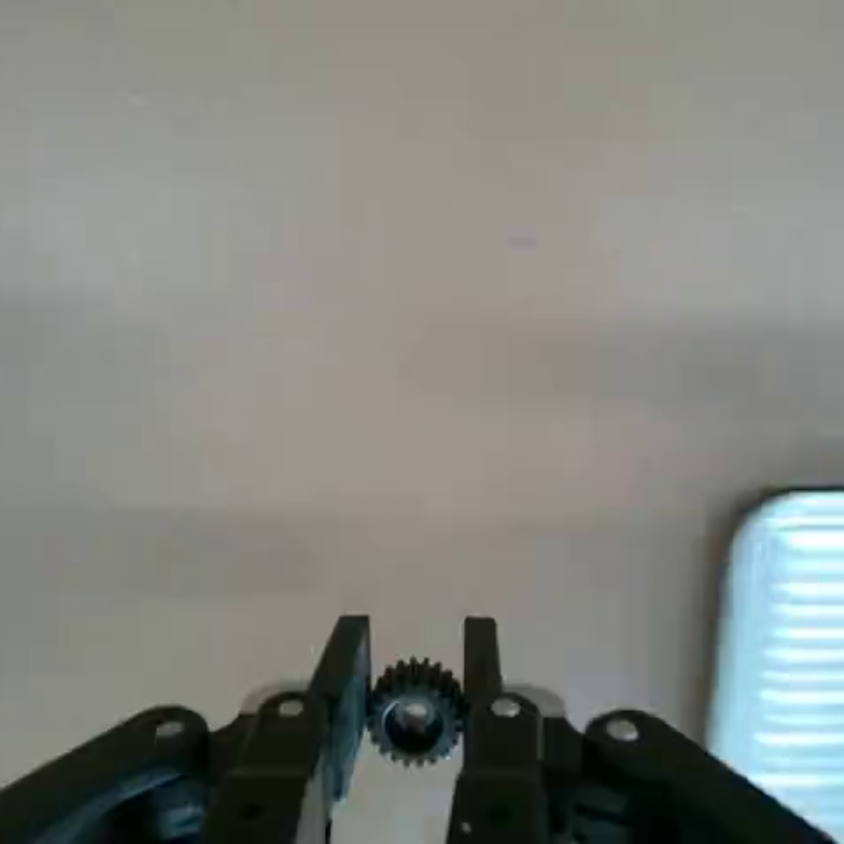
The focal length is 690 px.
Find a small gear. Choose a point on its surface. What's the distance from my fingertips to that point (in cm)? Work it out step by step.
Where the fingertips would meet: at (418, 653), depth ~ 15.6 cm
Small gear: at (414, 720), depth ~ 14.0 cm
Forward = object depth - fingertip depth = 14.0 - 15.6 = -1.6 cm
Right of the fingertips ~ 0.0 cm
Down from the fingertips ~ 0.9 cm
Distance = sqrt(forward**2 + right**2 + down**2) = sqrt((-1.6)**2 + 0.0**2 + 0.9**2) = 1.8 cm
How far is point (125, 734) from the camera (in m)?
0.102
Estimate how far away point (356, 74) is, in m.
0.239
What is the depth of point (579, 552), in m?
0.276
